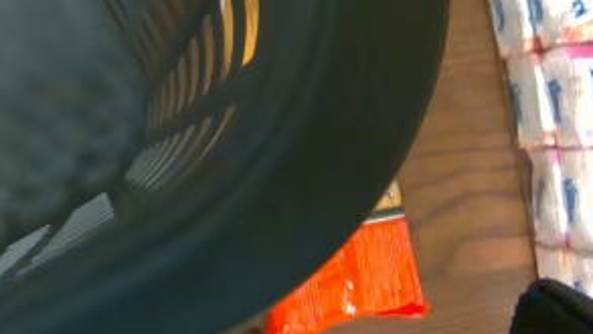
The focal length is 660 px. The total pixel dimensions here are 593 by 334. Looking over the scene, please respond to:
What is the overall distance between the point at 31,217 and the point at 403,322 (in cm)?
21.3

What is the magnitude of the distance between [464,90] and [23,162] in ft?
0.848

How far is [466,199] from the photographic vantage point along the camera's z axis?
40.9cm

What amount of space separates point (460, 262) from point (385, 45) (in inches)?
11.98

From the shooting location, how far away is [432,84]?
11.6cm

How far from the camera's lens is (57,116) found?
0.334 meters

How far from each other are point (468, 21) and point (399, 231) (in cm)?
14.0

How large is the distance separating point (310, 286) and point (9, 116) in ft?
0.591

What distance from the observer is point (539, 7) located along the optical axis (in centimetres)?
37.8

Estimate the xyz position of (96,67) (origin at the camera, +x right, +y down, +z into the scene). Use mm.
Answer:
(-107, -53, 339)

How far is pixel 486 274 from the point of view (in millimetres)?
408

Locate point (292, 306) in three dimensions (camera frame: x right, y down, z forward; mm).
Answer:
(-4, 70, 347)

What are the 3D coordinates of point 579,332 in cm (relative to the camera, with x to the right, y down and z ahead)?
(3.3, 2.0, 9.0)

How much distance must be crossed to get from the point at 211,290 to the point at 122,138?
25.1 centimetres

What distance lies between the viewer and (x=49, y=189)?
330mm

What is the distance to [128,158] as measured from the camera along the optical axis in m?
0.339

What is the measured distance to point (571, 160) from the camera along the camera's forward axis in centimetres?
37.1

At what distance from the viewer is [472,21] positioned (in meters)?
0.419
